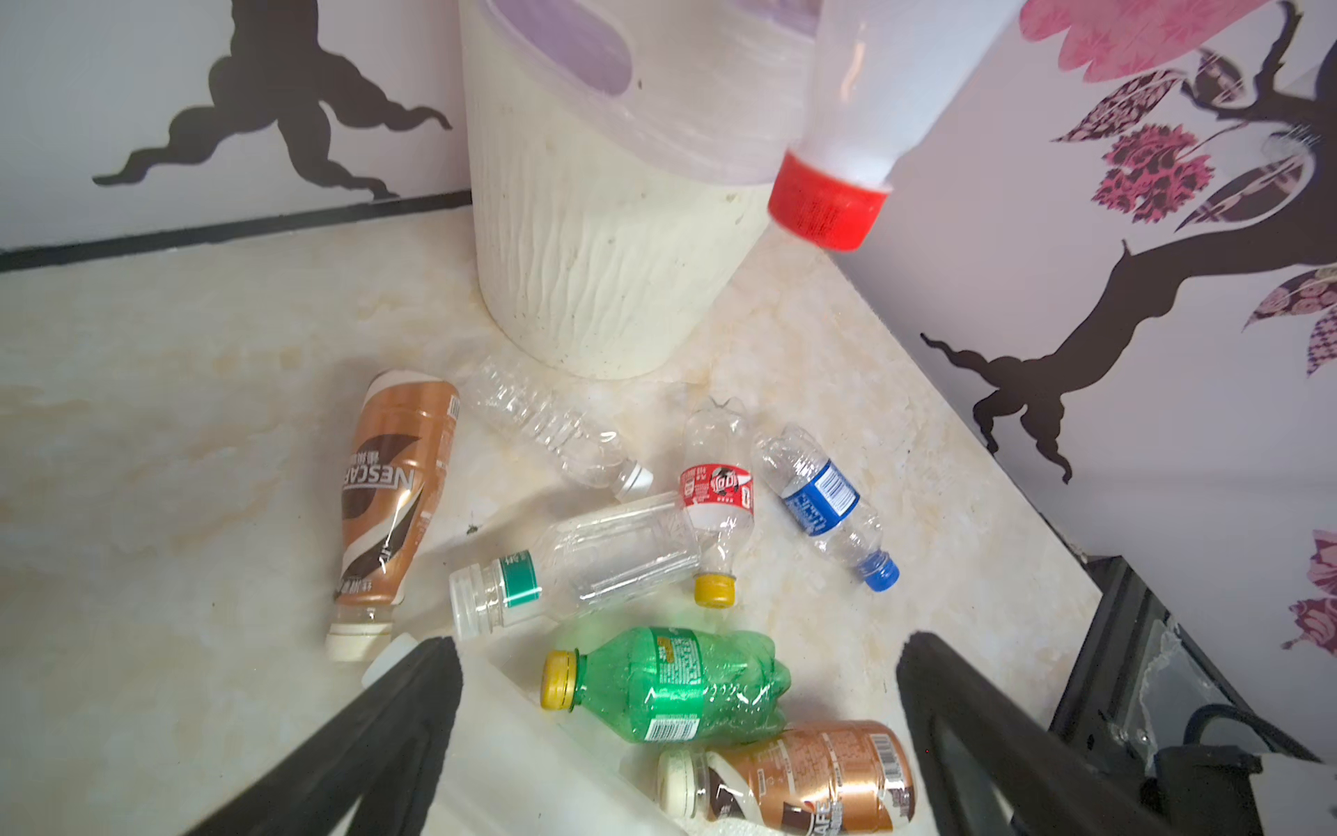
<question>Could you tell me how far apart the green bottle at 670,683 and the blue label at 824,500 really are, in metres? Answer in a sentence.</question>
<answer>The distance separating the green bottle at 670,683 and the blue label at 824,500 is roughly 0.195 meters.</answer>
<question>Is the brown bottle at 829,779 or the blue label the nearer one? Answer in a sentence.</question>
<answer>Of the two, the brown bottle at 829,779 and the blue label, the one nearest the camera is the brown bottle.</answer>
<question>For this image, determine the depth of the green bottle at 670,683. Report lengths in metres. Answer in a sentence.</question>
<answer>The green bottle at 670,683 lies at roughly 0.285 meters from the camera.</answer>
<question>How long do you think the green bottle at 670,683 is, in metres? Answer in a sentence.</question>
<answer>The longest measurement of the green bottle at 670,683 is around 0.157 meters.</answer>
